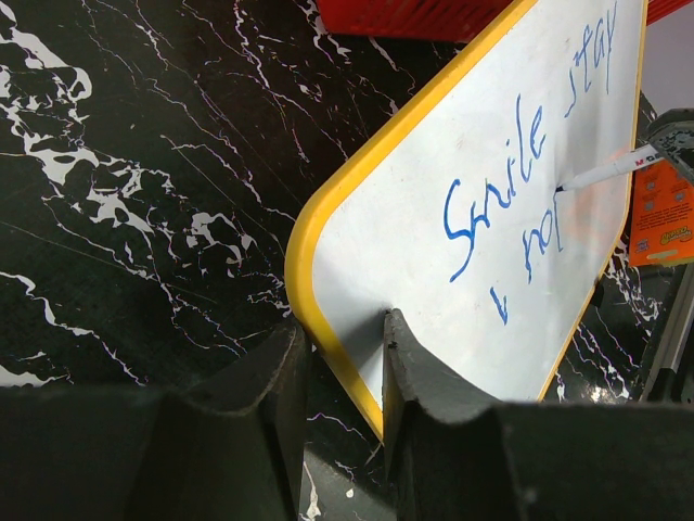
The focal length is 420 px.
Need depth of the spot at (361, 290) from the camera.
13.0 cm
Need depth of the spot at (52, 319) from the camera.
21.9 cm
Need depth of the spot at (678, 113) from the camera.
20.2 cm
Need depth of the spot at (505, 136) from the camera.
18.1 cm
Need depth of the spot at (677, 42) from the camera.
54.9 cm
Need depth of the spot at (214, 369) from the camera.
25.0 cm
